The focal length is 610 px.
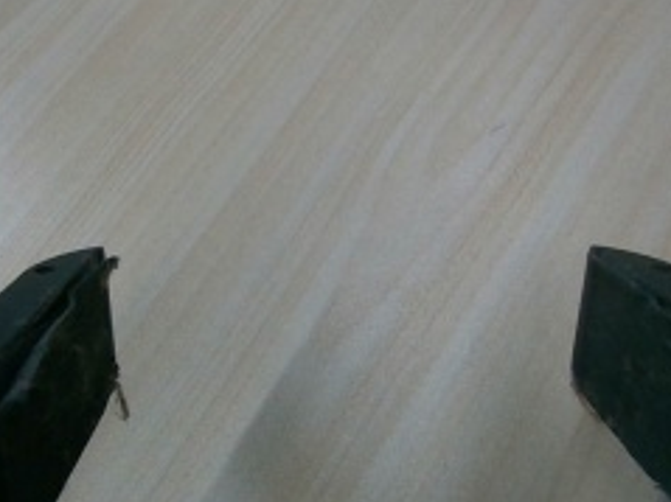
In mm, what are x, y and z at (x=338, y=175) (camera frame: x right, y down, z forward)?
(0, -19, 152)

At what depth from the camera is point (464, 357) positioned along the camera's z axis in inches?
4.98

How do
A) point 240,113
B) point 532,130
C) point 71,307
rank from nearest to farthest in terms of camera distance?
1. point 71,307
2. point 532,130
3. point 240,113

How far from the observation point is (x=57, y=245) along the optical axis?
0.532 feet

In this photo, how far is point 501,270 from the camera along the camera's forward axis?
0.435 ft

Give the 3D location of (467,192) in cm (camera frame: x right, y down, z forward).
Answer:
(3.0, -1.4, 14.3)

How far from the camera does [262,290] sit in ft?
0.468

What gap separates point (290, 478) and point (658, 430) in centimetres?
6.9

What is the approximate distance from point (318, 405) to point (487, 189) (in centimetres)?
6.2

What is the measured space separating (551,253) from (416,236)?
29 millimetres

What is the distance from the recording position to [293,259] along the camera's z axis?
0.475 feet

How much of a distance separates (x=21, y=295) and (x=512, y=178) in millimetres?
106

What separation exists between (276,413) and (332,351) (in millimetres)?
18

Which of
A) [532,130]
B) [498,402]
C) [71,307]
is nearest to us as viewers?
[71,307]

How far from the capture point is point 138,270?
0.153 m

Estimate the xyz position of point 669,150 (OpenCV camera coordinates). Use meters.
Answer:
(0.072, -0.022, 0.137)

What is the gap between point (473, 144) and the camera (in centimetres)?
14.8

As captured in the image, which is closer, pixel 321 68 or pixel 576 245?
pixel 576 245

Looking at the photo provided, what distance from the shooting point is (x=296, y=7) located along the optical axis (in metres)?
0.182

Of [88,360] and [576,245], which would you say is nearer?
[88,360]

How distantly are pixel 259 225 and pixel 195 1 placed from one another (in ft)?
0.298

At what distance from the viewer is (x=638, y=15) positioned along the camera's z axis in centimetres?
15.4

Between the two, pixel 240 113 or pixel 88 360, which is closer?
pixel 88 360
